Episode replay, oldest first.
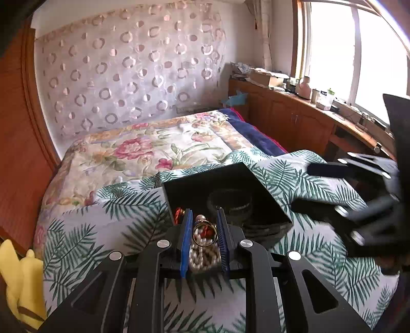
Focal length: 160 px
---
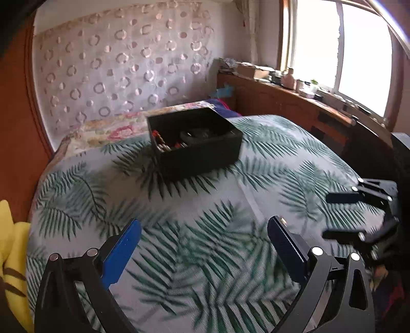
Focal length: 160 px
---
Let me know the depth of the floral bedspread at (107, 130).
98.0 cm, roughly.
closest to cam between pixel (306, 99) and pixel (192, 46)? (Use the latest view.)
Pixel (306, 99) is nearer the lens.
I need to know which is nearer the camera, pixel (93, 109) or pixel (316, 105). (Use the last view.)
Pixel (316, 105) is closer.
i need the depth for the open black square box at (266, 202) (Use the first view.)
Roughly 19.6 cm.
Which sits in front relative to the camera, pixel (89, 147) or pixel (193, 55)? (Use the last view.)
Pixel (89, 147) is the nearer one.
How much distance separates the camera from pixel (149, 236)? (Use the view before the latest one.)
Somewhere near 20.5 cm.
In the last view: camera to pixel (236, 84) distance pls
It's roughly 172.0 cm from the lens.
